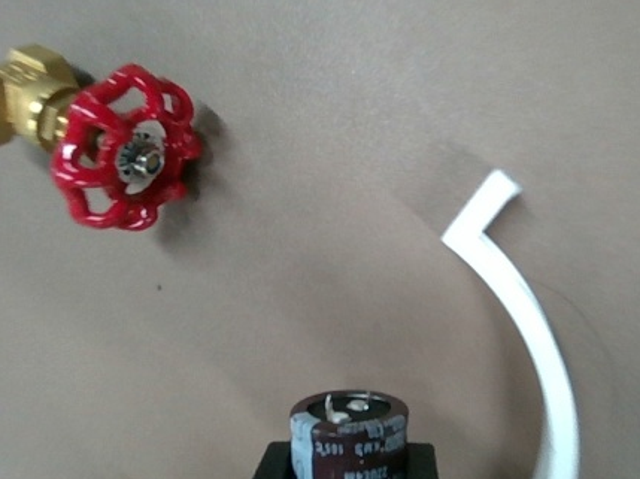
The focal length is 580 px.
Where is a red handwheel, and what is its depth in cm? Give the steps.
Position in the image: (130, 155)
Opposite edges: (99, 227), (153, 77)
Size in pixels = sqrt((153 - 99)**2 + (227 - 77)**2) = 159 px
Real size ~ 4.7 cm
Distance = focal length * real size / size in pixels = 580 * 4.7 / 159 = 17.1 cm
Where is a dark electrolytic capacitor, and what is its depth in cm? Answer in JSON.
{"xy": [348, 434], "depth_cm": 13.5}
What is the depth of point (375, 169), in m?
0.191
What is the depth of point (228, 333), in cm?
20.6
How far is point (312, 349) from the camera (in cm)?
20.1
